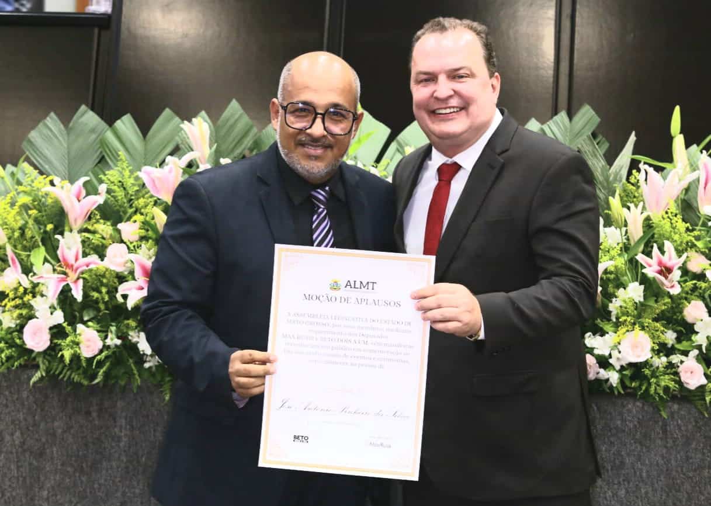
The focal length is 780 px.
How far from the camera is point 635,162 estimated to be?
152 inches

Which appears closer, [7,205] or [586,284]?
[586,284]

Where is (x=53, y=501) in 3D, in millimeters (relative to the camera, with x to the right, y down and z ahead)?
(-791, 650, 2035)

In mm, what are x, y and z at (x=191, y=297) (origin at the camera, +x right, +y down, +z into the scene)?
(-352, 95, 1668)

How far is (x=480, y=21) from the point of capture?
3.76 metres

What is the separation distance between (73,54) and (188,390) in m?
2.75

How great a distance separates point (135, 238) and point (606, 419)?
1329mm

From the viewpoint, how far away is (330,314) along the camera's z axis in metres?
1.52

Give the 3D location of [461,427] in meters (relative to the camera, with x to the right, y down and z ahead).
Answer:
(0.23, 0.38, 1.67)

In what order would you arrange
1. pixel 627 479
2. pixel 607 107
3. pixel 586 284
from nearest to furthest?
1. pixel 586 284
2. pixel 627 479
3. pixel 607 107

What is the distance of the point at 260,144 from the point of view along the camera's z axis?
2.53 metres

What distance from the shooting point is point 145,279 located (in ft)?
6.64

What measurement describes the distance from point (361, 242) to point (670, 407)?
2.91 ft

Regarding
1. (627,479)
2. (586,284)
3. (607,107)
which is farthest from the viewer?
(607,107)

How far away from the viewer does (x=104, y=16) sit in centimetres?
388

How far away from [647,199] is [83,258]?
1.52 m

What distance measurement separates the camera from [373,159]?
100 inches

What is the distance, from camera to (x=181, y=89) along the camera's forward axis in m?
3.86

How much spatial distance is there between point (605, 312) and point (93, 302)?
1.37 metres

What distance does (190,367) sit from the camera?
1.58 meters

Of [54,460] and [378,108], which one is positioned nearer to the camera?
[54,460]

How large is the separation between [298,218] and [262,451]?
54 cm
